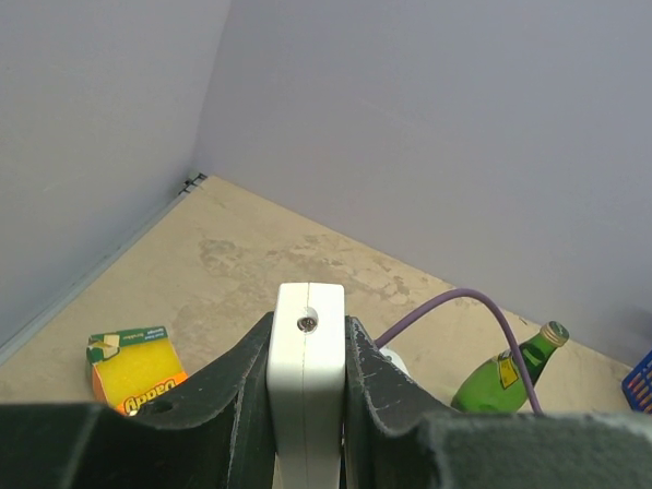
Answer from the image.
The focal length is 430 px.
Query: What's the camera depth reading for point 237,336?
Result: 53.0 cm
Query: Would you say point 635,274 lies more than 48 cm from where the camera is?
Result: yes
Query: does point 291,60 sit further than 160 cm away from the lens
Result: no
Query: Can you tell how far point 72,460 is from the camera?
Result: 3.3 cm
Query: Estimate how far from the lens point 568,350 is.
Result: 79.5 cm
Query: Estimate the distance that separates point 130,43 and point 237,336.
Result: 34.7 cm
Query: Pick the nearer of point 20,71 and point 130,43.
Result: point 20,71
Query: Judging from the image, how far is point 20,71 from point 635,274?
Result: 90.2 cm
